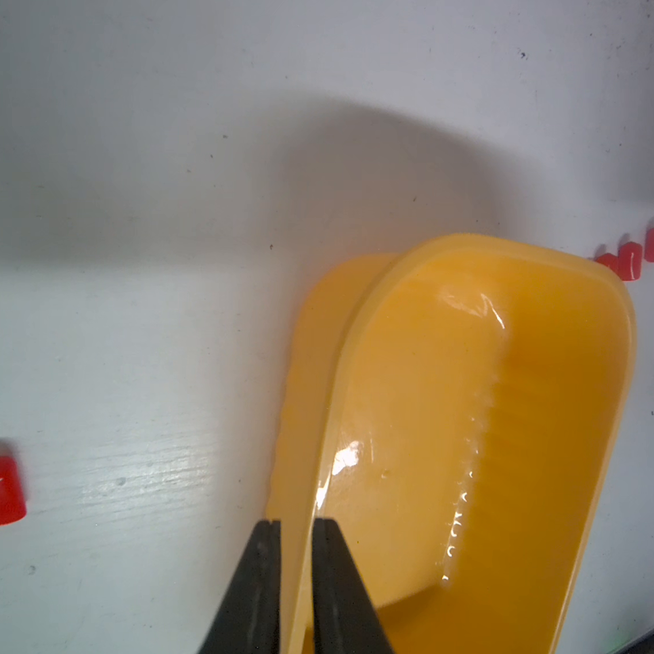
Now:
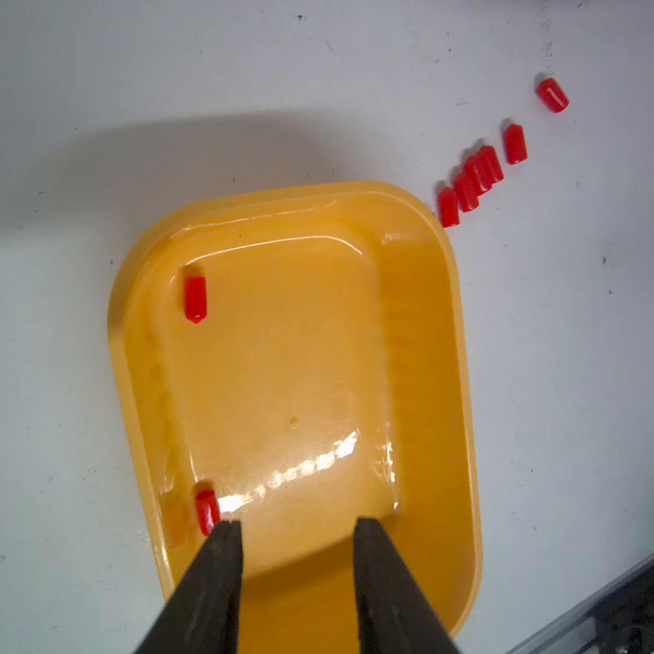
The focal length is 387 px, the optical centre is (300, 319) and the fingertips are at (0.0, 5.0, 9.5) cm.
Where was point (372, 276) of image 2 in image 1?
[500, 343]
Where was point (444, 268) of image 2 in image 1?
[620, 366]
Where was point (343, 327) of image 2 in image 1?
[458, 386]
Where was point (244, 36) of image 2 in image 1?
[470, 50]
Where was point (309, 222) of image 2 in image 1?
[474, 273]
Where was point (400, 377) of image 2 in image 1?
[494, 452]
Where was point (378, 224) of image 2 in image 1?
[551, 299]
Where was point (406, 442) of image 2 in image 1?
[478, 518]
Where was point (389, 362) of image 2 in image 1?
[487, 435]
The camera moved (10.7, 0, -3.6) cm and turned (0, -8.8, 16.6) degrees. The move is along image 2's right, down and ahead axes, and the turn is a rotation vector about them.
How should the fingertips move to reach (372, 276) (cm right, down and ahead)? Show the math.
Match in image 1: (500, 343)
Lens distortion: small
Without the rotation = (500, 343) rotated by (0, 8.8, -16.6) degrees = (580, 272)
Disparity in x = 580 - 372 = 208 px
Pixels from centre = 580 - 300 = 280 px
Depth = (focal length · move right - pixels from centre · move ahead) / disparity = (387 · 10.7 - 280 · (-3.6)) / 208 = (4140.9 - (-1008)) / 208 = 5148.9 / 208 = 24.8 cm
Right of the camera ≈ 4.6 cm
Down from the camera ≈ -2.6 cm
From the fingertips = (right, down, depth) - fingertips = (4.6, -2.6, 24.8) - (0.0, 5.0, 9.5) = (4.6, -7.6, 15.3) cm
Is that point where the fingertips would close? no
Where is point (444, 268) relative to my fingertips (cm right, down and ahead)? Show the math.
Match in image 1: (620, 366)
Lens distortion: small
Without the rotation = (620, 366) rotated by (0, 8.8, -16.6) degrees = (735, 256)
Disparity in x = 735 - 444 = 291 px
Pixels from centre = 735 - 300 = 435 px
Depth = (focal length · move right - pixels from centre · move ahead) / disparity = (387 · 10.7 - 435 · (-3.6)) / 291 = (4140.9 - (-1566)) / 291 = 5706.9 / 291 = 19.6 cm
Right of the camera ≈ 7.3 cm
Down from the camera ≈ -2.4 cm
From the fingertips = (right, down, depth) - fingertips = (7.3, -2.4, 19.6) - (0.0, 5.0, 9.5) = (7.3, -7.4, 10.1) cm
Is that point where the fingertips would close? no
